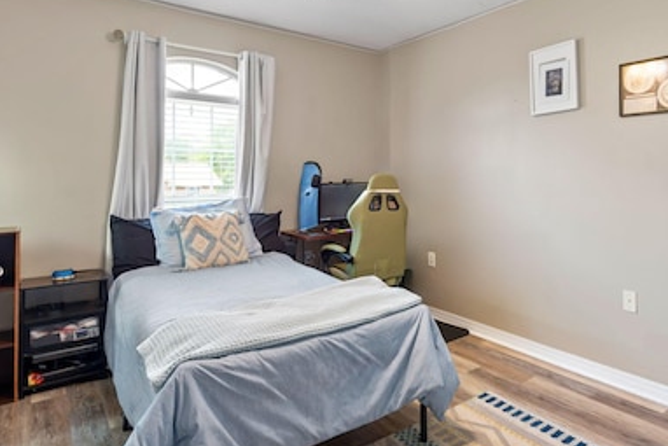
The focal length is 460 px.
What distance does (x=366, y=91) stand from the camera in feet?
14.5

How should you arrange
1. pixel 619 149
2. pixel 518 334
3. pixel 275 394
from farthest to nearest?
1. pixel 518 334
2. pixel 619 149
3. pixel 275 394

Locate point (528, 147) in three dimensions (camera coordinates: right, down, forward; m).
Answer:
(1.38, -0.53, 2.99)

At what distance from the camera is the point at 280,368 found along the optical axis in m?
1.78

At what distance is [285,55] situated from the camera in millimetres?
3950

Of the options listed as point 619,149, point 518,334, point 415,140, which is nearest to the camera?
point 619,149

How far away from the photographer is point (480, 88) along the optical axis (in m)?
3.36

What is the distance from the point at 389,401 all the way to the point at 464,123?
234 centimetres

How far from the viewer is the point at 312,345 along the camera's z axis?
6.06 ft

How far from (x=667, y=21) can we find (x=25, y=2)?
3.84 m

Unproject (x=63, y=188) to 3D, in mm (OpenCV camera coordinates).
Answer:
(-1703, -260, 3248)

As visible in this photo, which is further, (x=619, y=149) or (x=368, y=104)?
(x=368, y=104)

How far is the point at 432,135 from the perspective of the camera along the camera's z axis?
3879 millimetres

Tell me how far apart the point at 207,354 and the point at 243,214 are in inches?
72.3

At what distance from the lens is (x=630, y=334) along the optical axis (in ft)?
8.26

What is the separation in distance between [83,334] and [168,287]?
0.75m

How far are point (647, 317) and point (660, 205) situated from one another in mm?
640

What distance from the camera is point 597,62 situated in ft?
8.25

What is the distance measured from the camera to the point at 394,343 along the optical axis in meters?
2.04

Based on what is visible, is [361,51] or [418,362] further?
[361,51]

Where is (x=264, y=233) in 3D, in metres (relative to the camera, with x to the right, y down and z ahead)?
(-0.49, 0.05, 3.65)

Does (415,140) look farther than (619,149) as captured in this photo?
Yes

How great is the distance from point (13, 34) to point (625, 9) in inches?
146
